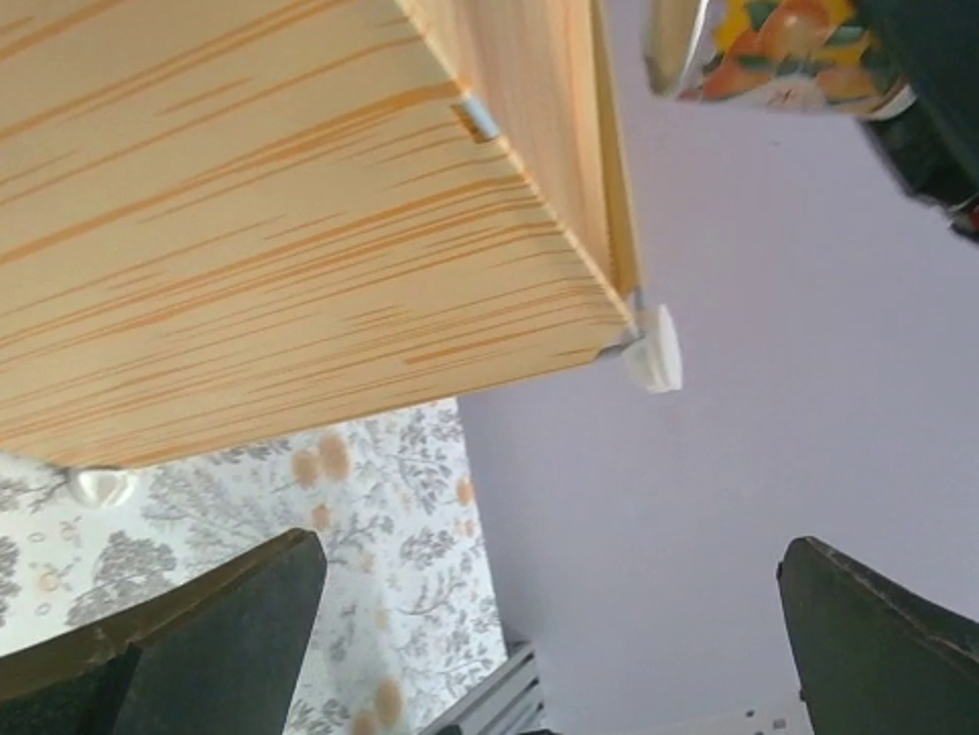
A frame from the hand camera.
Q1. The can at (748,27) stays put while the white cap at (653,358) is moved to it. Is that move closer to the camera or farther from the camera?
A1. closer

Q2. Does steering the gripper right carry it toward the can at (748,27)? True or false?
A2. true

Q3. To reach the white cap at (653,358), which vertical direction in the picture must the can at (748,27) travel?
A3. down

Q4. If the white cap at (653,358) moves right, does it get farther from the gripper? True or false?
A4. true

